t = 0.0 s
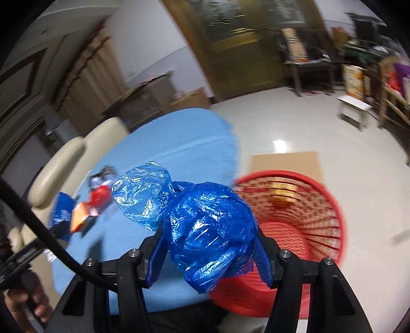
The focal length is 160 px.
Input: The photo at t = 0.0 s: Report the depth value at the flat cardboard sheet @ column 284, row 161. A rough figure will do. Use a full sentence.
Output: The scene depth at the flat cardboard sheet @ column 284, row 161 is 0.42 meters.
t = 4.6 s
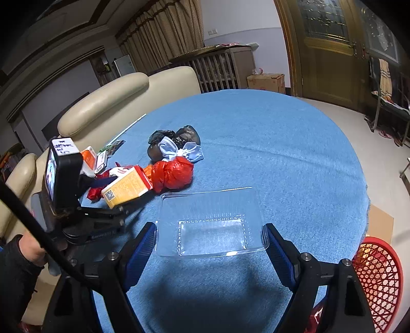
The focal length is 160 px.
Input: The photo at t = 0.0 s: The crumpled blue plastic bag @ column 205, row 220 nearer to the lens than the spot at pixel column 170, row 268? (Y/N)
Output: Y
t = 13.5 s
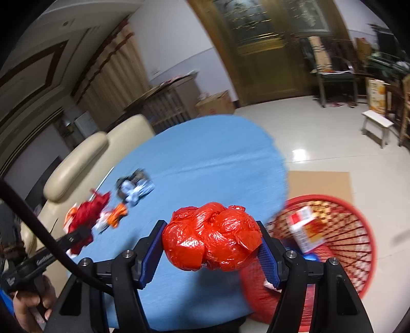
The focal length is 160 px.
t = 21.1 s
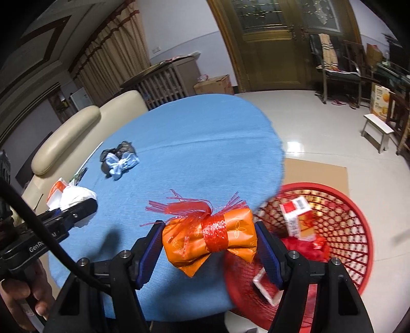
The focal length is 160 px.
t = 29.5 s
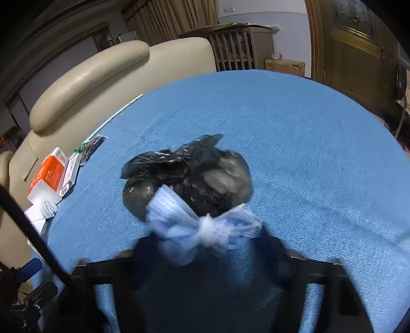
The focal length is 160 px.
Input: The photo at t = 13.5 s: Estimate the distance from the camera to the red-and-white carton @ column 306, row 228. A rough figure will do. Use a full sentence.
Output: The distance between the lens and the red-and-white carton @ column 306, row 228 is 0.22 meters.
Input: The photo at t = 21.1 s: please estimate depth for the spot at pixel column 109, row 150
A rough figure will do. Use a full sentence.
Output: Seen from the camera, the spot at pixel column 109, row 150 lies at a depth of 0.35 meters.
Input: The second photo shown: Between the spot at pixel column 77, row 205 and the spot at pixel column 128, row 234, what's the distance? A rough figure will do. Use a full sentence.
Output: The vector from the spot at pixel column 77, row 205 to the spot at pixel column 128, row 234 has a length of 0.10 meters.
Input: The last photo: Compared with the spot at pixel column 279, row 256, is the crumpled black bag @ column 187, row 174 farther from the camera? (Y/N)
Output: Y
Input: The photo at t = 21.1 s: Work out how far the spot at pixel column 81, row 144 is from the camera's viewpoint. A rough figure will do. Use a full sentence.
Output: The camera sees the spot at pixel column 81, row 144 at a depth of 0.64 meters.
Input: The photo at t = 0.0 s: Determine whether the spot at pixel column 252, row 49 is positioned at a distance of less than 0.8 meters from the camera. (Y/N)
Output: N
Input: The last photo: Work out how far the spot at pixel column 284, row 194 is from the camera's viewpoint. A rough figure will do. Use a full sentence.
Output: The distance from the camera to the spot at pixel column 284, row 194 is 0.13 meters.
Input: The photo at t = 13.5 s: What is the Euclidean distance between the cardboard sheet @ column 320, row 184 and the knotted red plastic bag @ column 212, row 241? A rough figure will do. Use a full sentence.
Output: The distance of the cardboard sheet @ column 320, row 184 from the knotted red plastic bag @ column 212, row 241 is about 0.44 meters.
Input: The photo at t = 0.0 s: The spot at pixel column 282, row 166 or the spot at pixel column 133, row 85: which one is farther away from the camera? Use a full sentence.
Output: Seen from the camera, of the spot at pixel column 282, row 166 and the spot at pixel column 133, row 85 the further one is the spot at pixel column 133, row 85.
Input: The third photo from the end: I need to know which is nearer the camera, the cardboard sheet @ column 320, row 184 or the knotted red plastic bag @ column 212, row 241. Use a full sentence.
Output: When the cardboard sheet @ column 320, row 184 and the knotted red plastic bag @ column 212, row 241 are compared by distance to the camera, the closer is the knotted red plastic bag.
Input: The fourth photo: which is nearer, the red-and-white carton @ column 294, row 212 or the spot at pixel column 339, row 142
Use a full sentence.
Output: Of the red-and-white carton @ column 294, row 212 and the spot at pixel column 339, row 142, nearest the camera position is the red-and-white carton @ column 294, row 212.
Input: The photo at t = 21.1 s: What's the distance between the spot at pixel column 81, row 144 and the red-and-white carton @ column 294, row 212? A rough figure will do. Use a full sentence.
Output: Measured in 3D, the distance from the spot at pixel column 81, row 144 to the red-and-white carton @ column 294, row 212 is 0.95 meters.
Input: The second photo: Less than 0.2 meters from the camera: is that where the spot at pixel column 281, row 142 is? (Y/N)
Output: N
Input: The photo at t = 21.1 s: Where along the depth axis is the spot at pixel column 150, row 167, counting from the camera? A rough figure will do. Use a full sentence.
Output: From where the picture was taken, the spot at pixel column 150, row 167 is about 0.34 meters away.
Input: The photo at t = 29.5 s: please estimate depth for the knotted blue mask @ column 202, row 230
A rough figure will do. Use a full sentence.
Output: Measured from the camera, the knotted blue mask @ column 202, row 230 is 0.08 meters away.
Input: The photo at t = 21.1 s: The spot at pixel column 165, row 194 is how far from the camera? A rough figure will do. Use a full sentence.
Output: The scene depth at the spot at pixel column 165, row 194 is 0.26 meters.
